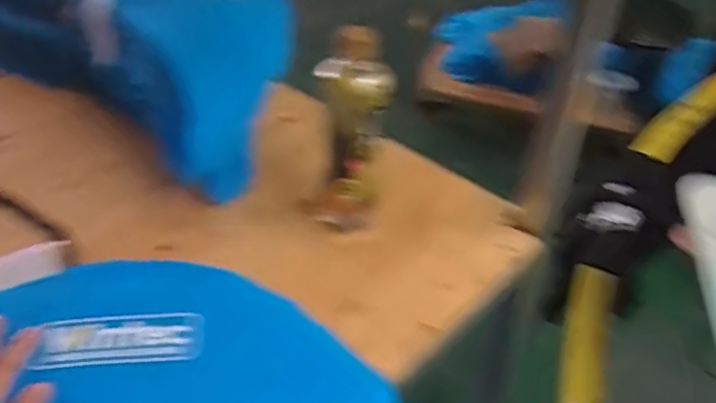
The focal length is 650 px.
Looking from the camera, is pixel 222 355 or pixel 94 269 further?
pixel 94 269

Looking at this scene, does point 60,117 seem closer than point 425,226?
No

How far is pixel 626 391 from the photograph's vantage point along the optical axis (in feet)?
4.655

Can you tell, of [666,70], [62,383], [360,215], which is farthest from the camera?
[666,70]

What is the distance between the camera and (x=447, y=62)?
259.4 cm

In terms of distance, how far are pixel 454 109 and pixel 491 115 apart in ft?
0.475

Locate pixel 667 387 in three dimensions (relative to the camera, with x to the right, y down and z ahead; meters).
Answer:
(0.652, 0.392, 1.376)

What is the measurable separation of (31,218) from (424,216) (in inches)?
16.60

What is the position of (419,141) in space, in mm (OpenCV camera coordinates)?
(237, -234, 2533)

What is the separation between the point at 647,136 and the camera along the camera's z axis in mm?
1146

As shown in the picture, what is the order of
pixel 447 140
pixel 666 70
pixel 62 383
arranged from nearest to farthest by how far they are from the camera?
pixel 62 383 < pixel 666 70 < pixel 447 140

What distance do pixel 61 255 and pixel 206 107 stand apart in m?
0.234

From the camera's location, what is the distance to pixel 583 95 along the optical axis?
6.864 ft

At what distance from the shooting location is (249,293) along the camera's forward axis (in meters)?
0.569

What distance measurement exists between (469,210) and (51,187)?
485 millimetres

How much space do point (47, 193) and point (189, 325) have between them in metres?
0.312

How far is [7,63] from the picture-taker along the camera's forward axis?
3.361 feet

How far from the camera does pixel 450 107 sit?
2.490 metres

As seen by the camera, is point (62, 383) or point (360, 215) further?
point (360, 215)

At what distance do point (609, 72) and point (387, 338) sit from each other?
1696mm

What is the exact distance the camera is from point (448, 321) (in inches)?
25.28

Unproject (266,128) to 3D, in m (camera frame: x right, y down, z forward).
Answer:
(-0.121, -0.097, 0.860)

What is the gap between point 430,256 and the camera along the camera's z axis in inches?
27.43
